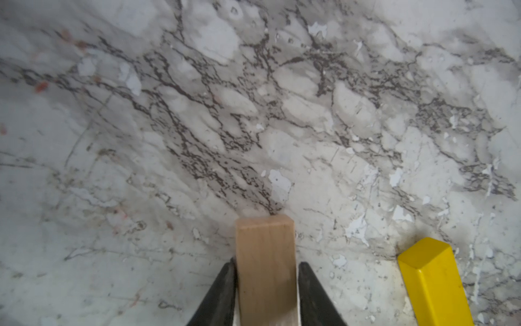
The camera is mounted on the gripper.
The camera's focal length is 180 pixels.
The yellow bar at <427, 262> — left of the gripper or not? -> no
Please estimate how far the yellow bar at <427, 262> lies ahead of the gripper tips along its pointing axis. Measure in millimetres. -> 13
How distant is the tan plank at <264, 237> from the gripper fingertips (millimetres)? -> 23
